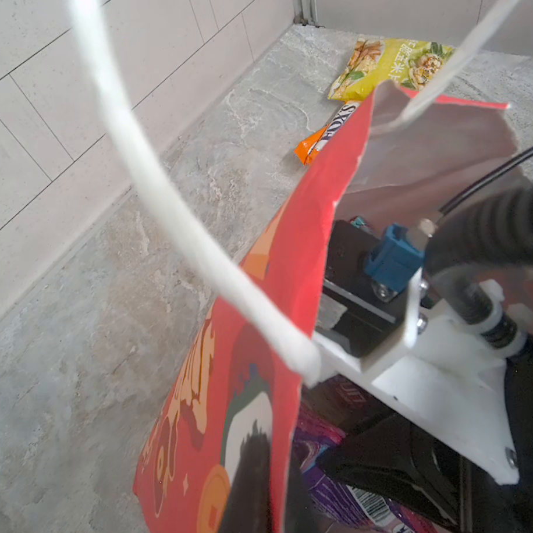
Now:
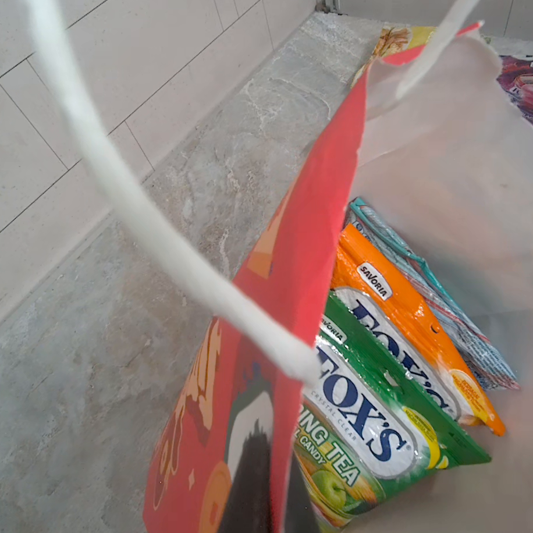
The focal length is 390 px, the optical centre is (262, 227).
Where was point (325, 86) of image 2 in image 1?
[304, 96]
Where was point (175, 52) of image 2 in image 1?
[157, 65]
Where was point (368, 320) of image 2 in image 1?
moved
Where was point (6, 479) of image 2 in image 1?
out of view
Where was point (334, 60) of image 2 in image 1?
[312, 71]
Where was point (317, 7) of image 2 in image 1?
[295, 20]
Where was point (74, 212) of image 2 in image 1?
[58, 223]
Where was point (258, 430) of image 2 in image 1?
on the gripper
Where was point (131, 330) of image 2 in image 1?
[117, 338]
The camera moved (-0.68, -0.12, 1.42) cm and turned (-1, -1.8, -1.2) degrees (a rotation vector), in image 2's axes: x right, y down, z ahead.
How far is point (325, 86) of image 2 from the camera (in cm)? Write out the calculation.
In image 1: (304, 96)
Lens distortion: small, but non-square pixels can throw off triangulation
Depth by eye: about 58.6 cm
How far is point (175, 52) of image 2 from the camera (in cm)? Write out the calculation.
In image 1: (157, 65)
Lens distortion: small, but non-square pixels can throw off triangulation
Depth by eye: about 56.5 cm
